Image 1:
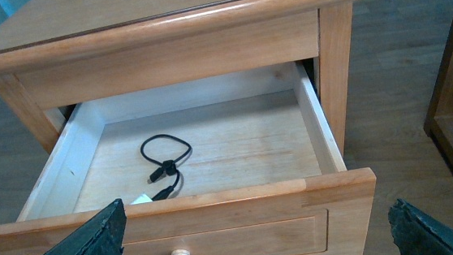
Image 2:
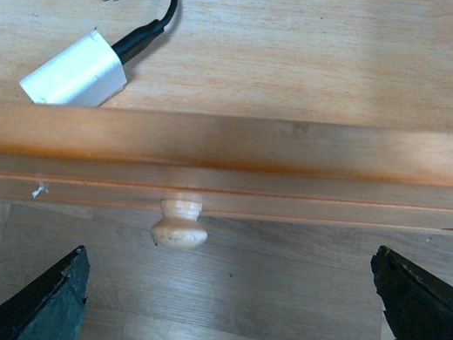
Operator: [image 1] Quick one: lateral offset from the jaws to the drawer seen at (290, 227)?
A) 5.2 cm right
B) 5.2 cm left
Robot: A
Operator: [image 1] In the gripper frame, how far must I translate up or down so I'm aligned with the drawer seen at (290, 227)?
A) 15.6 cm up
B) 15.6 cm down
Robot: B
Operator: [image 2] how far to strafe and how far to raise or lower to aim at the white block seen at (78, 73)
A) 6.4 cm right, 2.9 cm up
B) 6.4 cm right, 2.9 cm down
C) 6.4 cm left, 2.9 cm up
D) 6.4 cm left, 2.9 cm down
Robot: C
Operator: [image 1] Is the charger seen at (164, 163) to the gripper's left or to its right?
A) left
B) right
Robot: A
